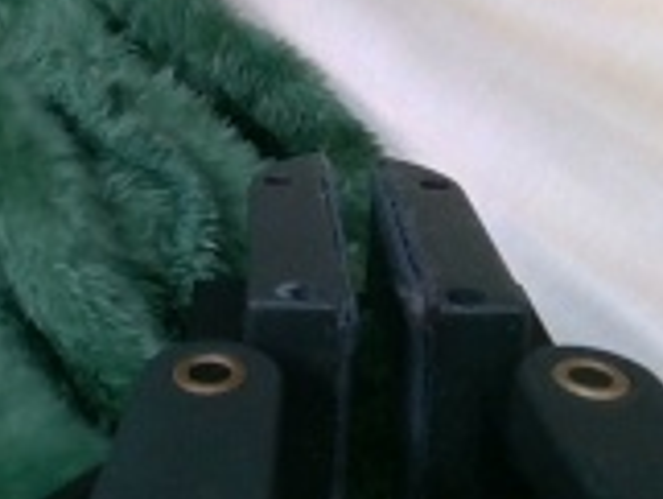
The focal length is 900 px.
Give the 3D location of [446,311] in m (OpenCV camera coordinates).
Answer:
(0.009, 0.005, 0.074)

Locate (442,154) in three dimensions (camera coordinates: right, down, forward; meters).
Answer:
(0.019, -0.017, 0.158)

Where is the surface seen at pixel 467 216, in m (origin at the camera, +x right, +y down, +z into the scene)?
(0.013, -0.003, 0.090)

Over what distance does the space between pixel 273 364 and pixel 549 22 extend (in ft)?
0.384

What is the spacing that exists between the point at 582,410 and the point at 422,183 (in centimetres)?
3.7

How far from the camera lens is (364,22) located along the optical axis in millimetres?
170

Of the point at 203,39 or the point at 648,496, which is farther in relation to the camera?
the point at 203,39

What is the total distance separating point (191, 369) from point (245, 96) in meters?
0.064

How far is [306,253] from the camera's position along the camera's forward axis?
80mm

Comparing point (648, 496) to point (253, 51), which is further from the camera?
point (253, 51)

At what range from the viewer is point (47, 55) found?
0.349 feet

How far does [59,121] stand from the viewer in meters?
0.098

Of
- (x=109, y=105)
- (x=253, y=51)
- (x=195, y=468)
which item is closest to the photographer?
(x=195, y=468)

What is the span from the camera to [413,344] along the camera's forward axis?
0.250 ft

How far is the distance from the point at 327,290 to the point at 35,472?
0.112 ft

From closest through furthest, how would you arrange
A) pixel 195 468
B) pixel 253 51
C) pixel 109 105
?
pixel 195 468 < pixel 109 105 < pixel 253 51

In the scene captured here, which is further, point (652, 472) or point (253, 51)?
point (253, 51)

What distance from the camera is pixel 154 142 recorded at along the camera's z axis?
3.88 inches

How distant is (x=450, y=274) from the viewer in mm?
79

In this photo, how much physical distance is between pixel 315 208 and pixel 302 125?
0.044m

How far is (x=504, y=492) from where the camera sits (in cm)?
7.5

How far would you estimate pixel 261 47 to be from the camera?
0.129 metres
